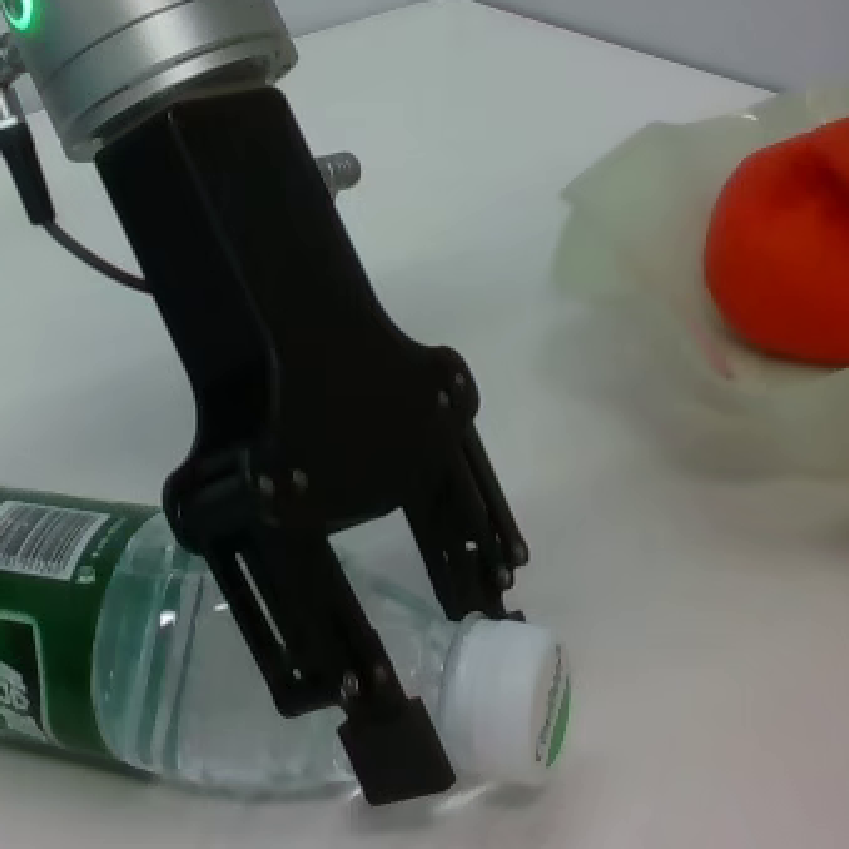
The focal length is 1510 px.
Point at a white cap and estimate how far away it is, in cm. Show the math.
Position in the image: (517, 699)
Endpoints: (492, 776), (519, 621)
Size in pixels = sqrt((519 - 492)^2 + (776 - 621)^2) = 157 px
Physical size: about 3.2 cm
Distance = focal length * physical size / size in pixels = 1510 * 3.2 / 157 = 30.8 cm
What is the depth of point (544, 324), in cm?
54.9
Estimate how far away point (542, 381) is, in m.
0.511
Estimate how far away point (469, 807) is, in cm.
34.0
